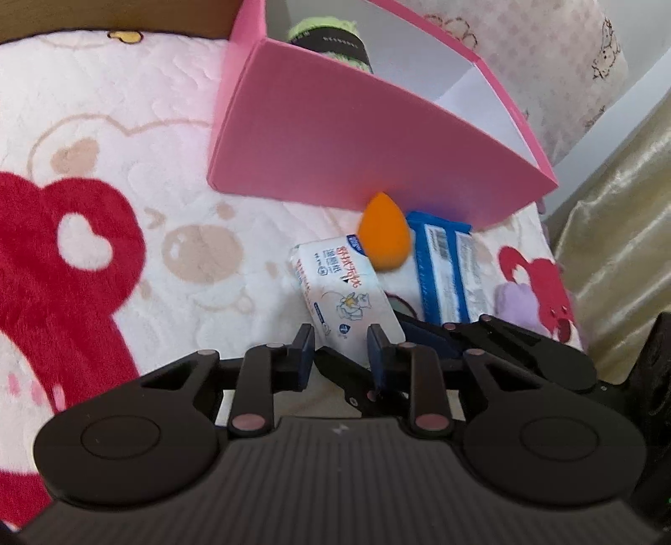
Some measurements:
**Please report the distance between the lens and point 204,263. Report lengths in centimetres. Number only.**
16.6

